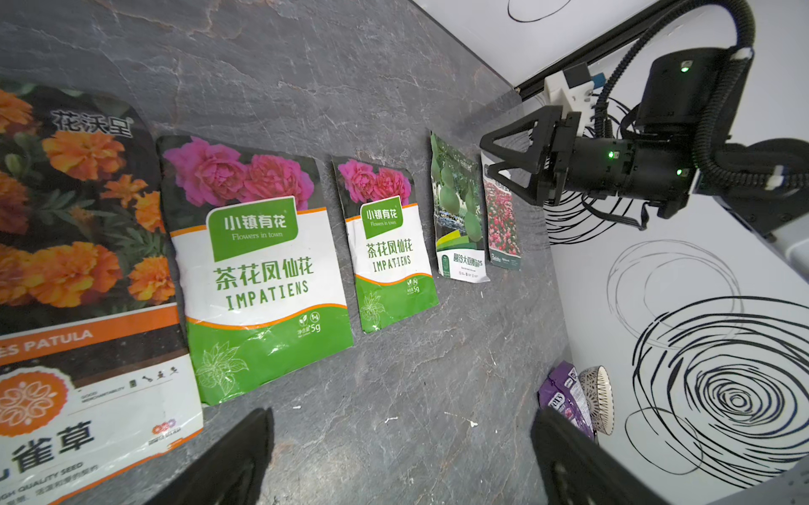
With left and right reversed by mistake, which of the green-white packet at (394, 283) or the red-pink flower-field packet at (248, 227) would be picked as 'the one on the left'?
the green-white packet
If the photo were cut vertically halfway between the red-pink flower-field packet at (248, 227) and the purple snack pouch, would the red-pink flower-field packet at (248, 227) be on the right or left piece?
left
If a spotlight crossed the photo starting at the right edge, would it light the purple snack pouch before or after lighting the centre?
before
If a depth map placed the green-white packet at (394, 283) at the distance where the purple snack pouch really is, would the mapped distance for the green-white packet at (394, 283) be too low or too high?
too high
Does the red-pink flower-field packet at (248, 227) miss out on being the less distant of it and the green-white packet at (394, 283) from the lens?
no
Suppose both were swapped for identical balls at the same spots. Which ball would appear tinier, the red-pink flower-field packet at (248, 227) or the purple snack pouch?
the purple snack pouch
